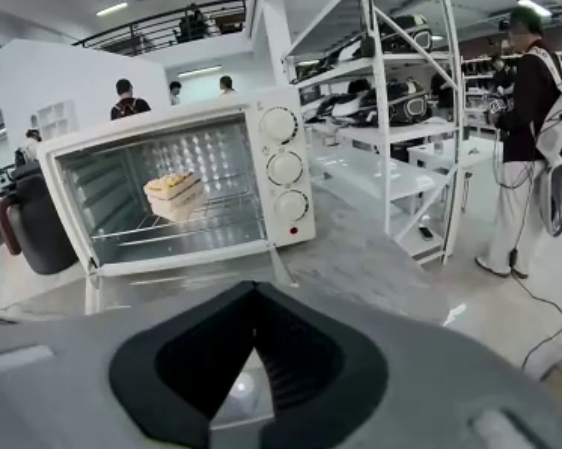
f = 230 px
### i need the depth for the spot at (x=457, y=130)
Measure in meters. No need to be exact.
1.11 meters.

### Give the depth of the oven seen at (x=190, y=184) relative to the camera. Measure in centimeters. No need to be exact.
37 centimeters.

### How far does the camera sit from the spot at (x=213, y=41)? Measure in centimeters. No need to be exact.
364 centimeters.

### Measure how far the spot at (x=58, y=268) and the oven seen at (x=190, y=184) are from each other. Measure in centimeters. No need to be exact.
38 centimeters.

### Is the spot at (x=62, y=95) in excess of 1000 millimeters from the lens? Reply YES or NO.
YES.

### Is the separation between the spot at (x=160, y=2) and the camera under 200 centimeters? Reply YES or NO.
NO.

